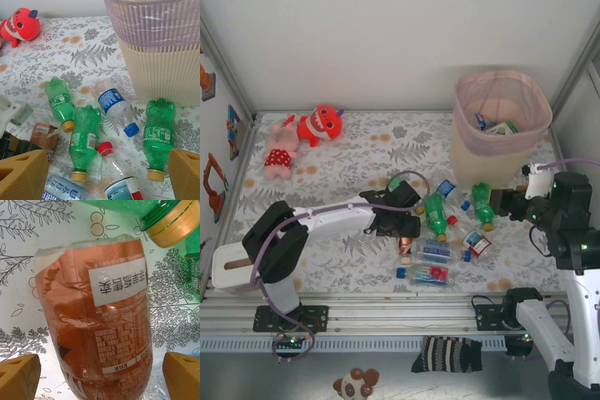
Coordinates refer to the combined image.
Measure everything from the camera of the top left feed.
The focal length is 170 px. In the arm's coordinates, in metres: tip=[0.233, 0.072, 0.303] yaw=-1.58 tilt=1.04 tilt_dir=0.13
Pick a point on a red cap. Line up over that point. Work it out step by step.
Red cap: pixel (106, 149)
Spot straight below the gripper: (140, 188)
Error right in the picture ≈ -0.064 m
Error up in the picture ≈ 0.074 m
Picture right, in the arm's axes = (cos(yaw), sin(yaw)) = (cos(-1.58), sin(-1.58)) = (-0.009, -1.000)
Picture up, in the arm's axes = (-sin(yaw), cos(yaw)) = (1.000, -0.009)
Move = error right · picture right + error up · picture up = -0.064 · (-0.009, -1.000) + 0.074 · (1.000, -0.009) = (0.075, 0.063) m
New position = tip + move = (0.233, 0.072) + (0.075, 0.063) = (0.308, 0.135) m
Distance to move = √(0.075² + 0.063²) = 0.098 m
Lined up already (within 0.02 m)? 0.098 ≥ 0.02, so no
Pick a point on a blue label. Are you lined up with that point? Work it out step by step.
Blue label: pixel (61, 189)
Spot straight below the gripper: (140, 188)
Error right in the picture ≈ -0.144 m
Error up in the picture ≈ 0.001 m
Picture right, in the arm's axes = (cos(yaw), sin(yaw)) = (cos(-1.58), sin(-1.58)) = (-0.009, -1.000)
Picture up, in the arm's axes = (-sin(yaw), cos(yaw)) = (1.000, -0.009)
Move = error right · picture right + error up · picture up = -0.144 · (-0.009, -1.000) + 0.001 · (1.000, -0.009) = (0.002, 0.144) m
New position = tip + move = (0.233, 0.072) + (0.002, 0.144) = (0.235, 0.216) m
Distance to move = √(0.002² + 0.144²) = 0.144 m
Lined up (within 0.02 m)? 0.144 ≥ 0.02, so no
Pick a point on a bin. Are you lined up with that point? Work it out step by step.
Bin: pixel (175, 66)
Spot straight below the gripper: (140, 188)
Error right in the picture ≈ 0.080 m
Error up in the picture ≈ 0.159 m
Picture right, in the arm's axes = (cos(yaw), sin(yaw)) = (cos(-1.58), sin(-1.58)) = (-0.009, -1.000)
Picture up, in the arm's axes = (-sin(yaw), cos(yaw)) = (1.000, -0.009)
Move = error right · picture right + error up · picture up = 0.080 · (-0.009, -1.000) + 0.159 · (1.000, -0.009) = (0.158, -0.081) m
New position = tip + move = (0.233, 0.072) + (0.158, -0.081) = (0.391, -0.009) m
Distance to move = √(0.158² + (-0.081)²) = 0.178 m
Lined up (within 0.02 m)? 0.178 ≥ 0.02, so no
